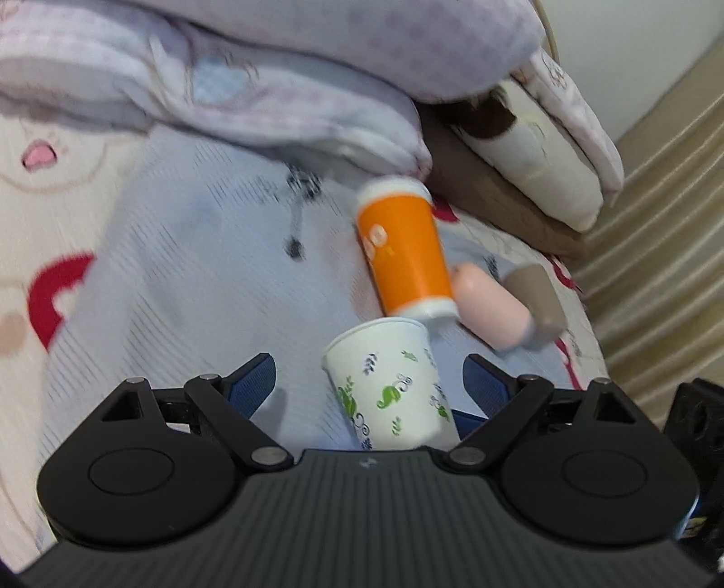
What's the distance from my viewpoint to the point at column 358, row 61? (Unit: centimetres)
28.3
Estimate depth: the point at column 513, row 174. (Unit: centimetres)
56.0
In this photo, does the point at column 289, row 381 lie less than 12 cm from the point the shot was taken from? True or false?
False.
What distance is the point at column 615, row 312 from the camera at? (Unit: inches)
37.3
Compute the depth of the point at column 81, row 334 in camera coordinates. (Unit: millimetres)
149
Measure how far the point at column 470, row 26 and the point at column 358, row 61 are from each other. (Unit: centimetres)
11.7
